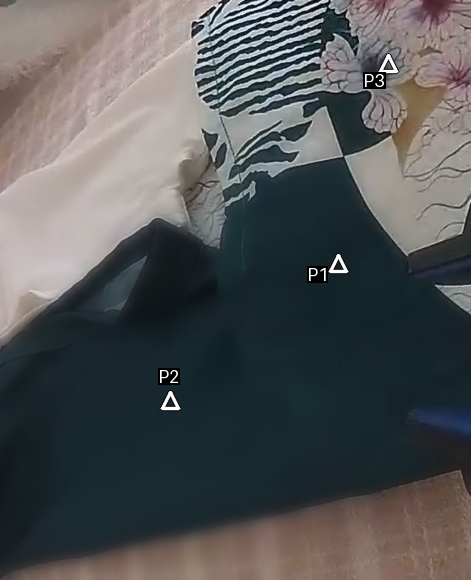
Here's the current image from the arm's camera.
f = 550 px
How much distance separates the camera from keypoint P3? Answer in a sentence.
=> Seen from the camera, keypoint P3 lies at a depth of 19.9 centimetres.
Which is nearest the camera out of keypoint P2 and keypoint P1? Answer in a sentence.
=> Out of keypoint P2 and keypoint P1, closest to the camera is keypoint P1.
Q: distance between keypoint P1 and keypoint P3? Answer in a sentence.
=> A straight line from keypoint P1 to keypoint P3 would be 8.6 centimetres long.
